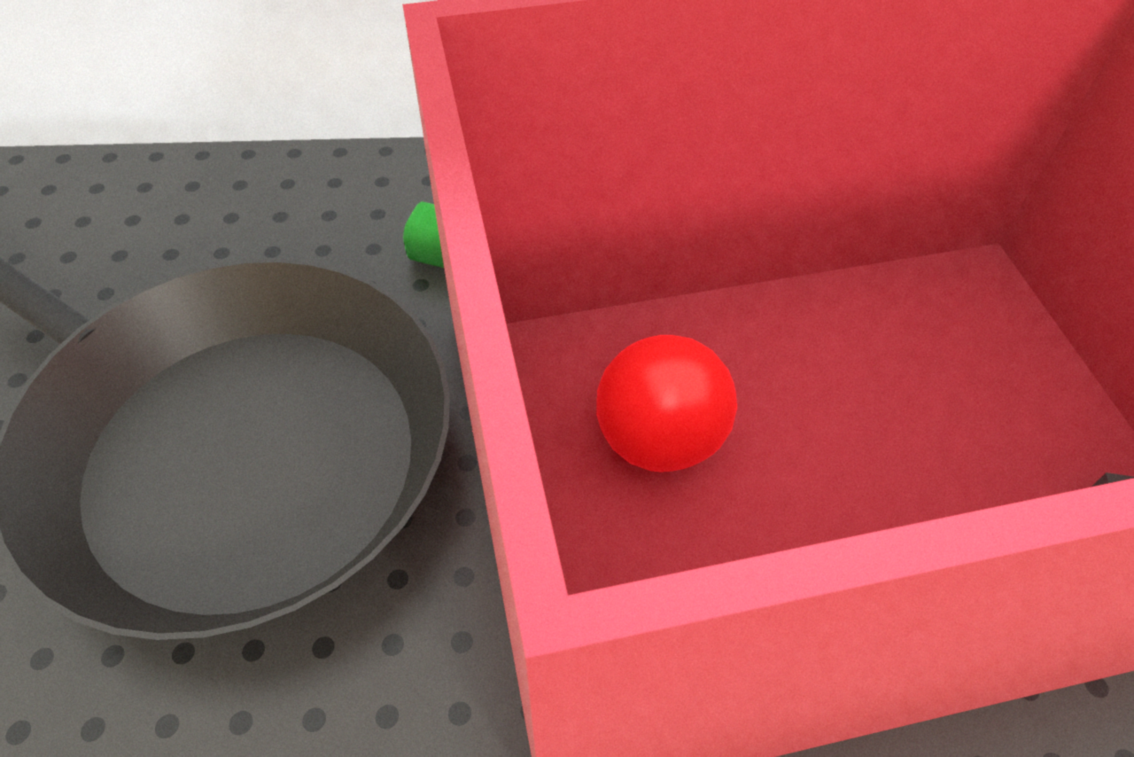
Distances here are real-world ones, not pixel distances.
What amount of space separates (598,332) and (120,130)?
56.6cm

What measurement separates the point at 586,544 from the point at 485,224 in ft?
0.614

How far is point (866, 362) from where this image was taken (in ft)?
1.762

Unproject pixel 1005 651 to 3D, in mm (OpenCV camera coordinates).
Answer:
(167, 104, 324)

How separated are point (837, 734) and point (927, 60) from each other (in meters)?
0.347

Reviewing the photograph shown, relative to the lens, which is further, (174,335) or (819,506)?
(174,335)

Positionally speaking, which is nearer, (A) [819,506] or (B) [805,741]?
(B) [805,741]

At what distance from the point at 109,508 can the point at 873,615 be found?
0.412 meters

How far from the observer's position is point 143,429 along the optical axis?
0.503 metres

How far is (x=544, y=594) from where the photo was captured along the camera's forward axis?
22.0 cm

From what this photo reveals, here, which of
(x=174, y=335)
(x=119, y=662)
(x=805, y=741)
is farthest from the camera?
(x=174, y=335)

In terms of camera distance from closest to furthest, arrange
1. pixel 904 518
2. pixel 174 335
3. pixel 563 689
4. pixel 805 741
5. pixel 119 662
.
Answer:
1. pixel 563 689
2. pixel 805 741
3. pixel 119 662
4. pixel 904 518
5. pixel 174 335

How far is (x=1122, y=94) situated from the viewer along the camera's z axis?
47.5 cm

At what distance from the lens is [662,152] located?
0.467 metres

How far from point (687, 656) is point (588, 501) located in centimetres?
24.1

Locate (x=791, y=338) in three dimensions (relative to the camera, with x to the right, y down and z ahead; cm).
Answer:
(14.5, -2.6, 54.8)

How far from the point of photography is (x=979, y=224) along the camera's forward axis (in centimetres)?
57.8

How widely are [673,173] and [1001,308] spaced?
0.253 m

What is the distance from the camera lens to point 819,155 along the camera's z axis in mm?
494

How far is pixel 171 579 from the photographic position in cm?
44.9

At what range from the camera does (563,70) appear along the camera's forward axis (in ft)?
1.350

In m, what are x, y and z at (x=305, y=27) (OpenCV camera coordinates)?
(-0.229, -0.307, 0.741)

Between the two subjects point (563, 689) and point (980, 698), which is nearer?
point (563, 689)
